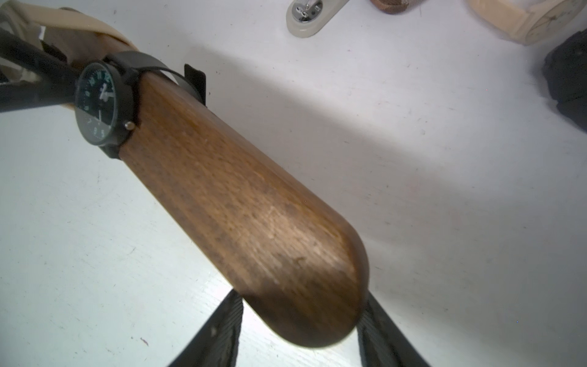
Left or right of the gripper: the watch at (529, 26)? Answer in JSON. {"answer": "right"}
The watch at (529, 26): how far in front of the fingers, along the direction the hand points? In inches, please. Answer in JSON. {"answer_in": 4.1}
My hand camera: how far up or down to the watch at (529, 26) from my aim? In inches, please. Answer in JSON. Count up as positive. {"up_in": 4.5}
